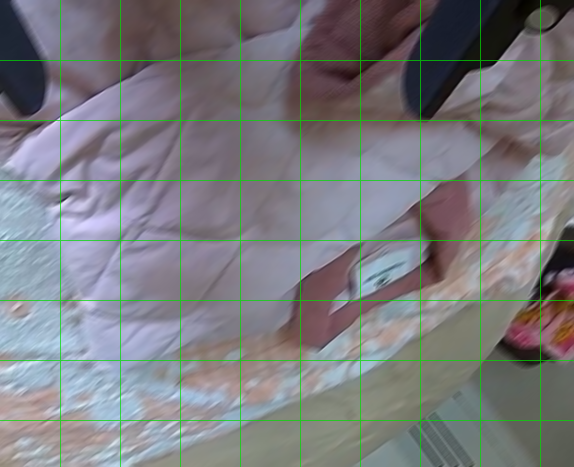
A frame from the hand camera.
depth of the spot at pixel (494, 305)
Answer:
About 98.7 cm.
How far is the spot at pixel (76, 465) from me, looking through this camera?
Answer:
About 46.7 cm.
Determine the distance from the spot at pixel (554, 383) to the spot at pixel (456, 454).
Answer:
About 91.5 cm.
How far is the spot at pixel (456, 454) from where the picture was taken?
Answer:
About 281.9 cm.
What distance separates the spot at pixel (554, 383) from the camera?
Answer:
About 238.4 cm.
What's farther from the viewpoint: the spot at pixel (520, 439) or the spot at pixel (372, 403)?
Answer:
The spot at pixel (520, 439).
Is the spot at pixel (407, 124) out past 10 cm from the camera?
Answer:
Yep.
